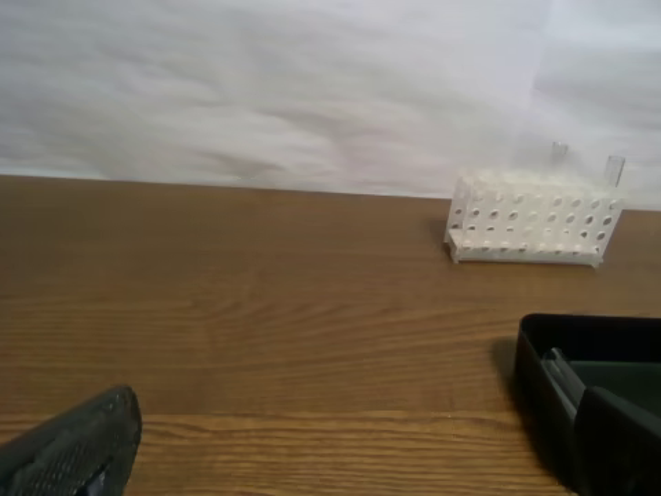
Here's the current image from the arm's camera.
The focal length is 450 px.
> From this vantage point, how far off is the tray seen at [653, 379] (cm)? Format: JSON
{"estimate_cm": 34.8}
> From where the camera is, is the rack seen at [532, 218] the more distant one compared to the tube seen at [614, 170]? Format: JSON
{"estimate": false}
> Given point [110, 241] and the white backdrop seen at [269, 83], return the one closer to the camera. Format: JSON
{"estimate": "point [110, 241]"}
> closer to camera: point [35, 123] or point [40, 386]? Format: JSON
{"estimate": "point [40, 386]"}
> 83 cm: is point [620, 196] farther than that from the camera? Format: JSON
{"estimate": false}
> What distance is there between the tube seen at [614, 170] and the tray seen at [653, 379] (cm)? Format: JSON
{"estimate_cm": 39.6}
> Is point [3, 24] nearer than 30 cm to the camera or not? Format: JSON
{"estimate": false}
